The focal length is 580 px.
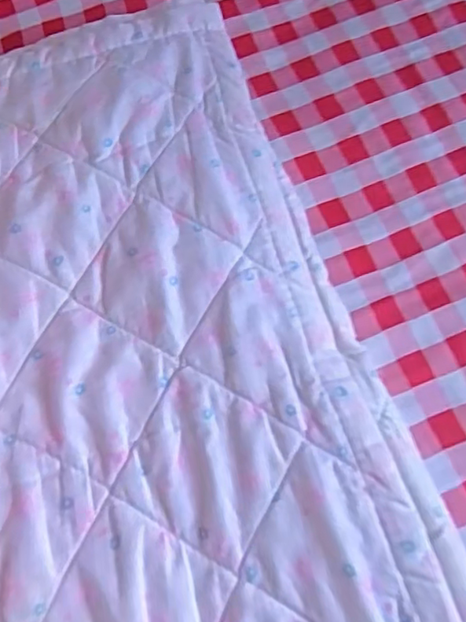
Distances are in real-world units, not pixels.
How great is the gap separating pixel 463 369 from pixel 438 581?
17.8 centimetres

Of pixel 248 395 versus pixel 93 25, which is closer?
pixel 248 395

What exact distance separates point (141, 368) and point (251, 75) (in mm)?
328

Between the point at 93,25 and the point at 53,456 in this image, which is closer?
the point at 53,456

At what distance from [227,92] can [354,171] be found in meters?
0.15

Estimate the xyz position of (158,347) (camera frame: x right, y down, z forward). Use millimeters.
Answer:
(-58, 23, 460)

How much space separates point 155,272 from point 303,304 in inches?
4.77

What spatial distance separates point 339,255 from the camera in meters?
0.56

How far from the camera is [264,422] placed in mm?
458

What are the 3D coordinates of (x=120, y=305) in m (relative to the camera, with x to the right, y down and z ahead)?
(-0.088, -0.008, 0.457)

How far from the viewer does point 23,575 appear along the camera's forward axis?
16.67 inches

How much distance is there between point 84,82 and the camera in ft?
1.58

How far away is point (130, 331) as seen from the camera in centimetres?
46.0

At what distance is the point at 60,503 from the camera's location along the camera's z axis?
43.6cm

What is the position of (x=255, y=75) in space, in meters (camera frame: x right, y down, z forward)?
(0.025, -0.253, 0.581)

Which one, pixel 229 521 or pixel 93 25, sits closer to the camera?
pixel 229 521

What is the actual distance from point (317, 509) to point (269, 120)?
347 millimetres

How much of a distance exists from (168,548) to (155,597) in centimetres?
2.7

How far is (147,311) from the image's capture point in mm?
457

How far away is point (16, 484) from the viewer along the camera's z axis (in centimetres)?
43.6

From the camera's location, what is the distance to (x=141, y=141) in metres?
0.48
